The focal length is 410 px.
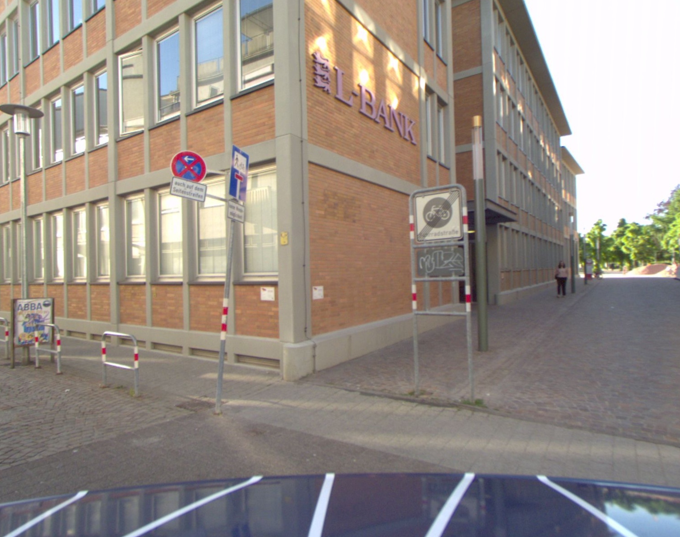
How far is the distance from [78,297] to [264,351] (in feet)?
21.2

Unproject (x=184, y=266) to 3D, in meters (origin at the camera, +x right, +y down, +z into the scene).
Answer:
(-2.97, -0.05, 7.75)

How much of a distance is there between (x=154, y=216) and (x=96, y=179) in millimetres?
2384

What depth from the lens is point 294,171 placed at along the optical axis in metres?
6.29

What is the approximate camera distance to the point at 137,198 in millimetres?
8837

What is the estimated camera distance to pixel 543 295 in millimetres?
22265

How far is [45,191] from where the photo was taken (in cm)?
1111

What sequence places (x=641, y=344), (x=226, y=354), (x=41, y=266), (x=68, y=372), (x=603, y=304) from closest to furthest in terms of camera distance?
(x=226, y=354), (x=68, y=372), (x=641, y=344), (x=41, y=266), (x=603, y=304)

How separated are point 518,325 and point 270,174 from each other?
8.82 meters

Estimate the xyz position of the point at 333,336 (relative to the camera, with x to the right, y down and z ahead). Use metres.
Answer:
(-0.14, 1.21, 7.32)

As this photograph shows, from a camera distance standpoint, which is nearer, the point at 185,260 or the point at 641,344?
the point at 185,260

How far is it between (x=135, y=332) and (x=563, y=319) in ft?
40.7

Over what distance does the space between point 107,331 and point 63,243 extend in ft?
9.91

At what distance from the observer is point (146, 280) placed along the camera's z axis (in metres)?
8.41

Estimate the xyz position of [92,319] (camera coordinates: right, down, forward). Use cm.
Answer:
(-611, 126, 1001)

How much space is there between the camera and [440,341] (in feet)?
32.0

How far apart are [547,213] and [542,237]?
11.5ft

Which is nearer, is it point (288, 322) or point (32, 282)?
point (288, 322)

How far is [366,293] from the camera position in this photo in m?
8.31

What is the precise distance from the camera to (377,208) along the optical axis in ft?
28.5

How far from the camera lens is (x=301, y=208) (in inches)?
255

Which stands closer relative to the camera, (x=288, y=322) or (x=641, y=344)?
(x=288, y=322)

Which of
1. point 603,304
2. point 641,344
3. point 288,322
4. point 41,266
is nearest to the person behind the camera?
point 288,322
